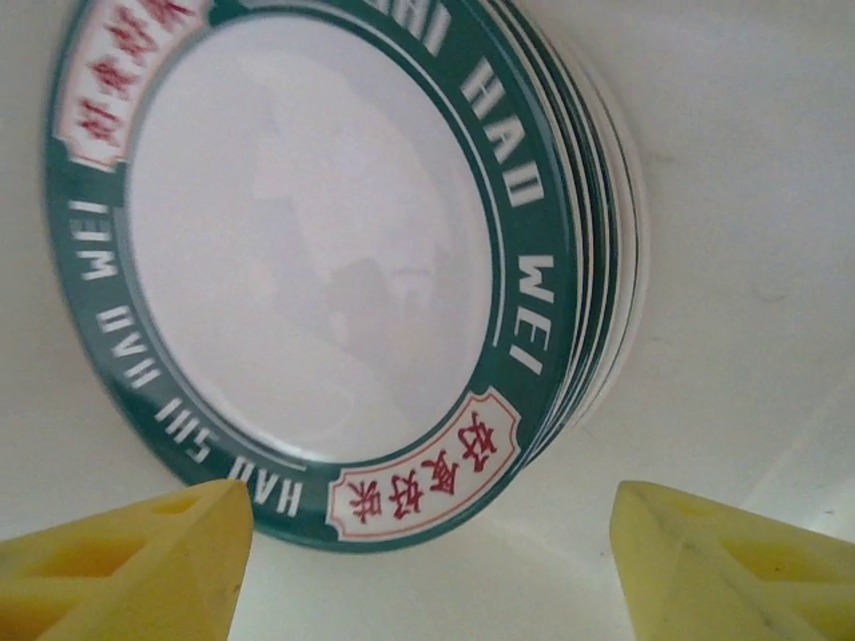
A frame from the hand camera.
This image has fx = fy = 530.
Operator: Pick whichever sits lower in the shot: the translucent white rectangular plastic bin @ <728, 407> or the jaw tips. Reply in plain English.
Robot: The jaw tips are lower in the shot.
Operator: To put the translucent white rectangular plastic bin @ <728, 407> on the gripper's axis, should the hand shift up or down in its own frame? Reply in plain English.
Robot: In the gripper's frame, pointing straight at the translucent white rectangular plastic bin @ <728, 407> requires the gripper to move down.
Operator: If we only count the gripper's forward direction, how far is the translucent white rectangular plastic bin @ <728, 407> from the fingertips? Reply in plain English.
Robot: The translucent white rectangular plastic bin @ <728, 407> lies ahead of the gripper tips, along the gripper axis, by 2.6 in.
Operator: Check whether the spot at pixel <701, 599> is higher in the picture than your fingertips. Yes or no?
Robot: No.
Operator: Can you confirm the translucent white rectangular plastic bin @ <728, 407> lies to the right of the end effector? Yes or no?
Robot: yes
